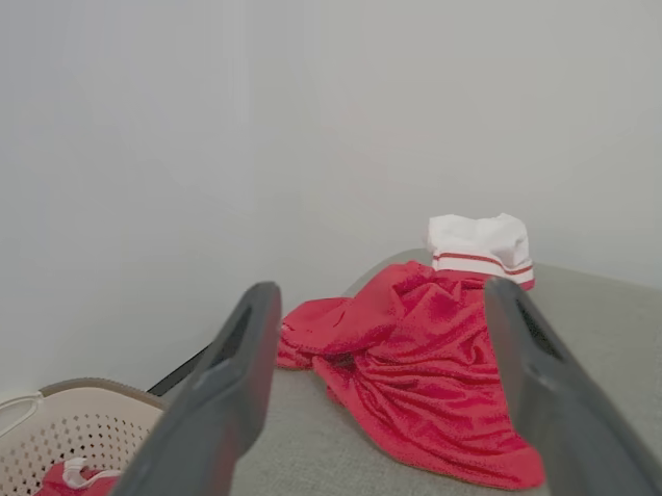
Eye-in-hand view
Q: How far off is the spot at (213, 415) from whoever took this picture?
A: 7.4 centimeters
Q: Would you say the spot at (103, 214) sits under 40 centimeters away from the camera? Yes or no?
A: no
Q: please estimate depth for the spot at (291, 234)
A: 94.4 centimeters
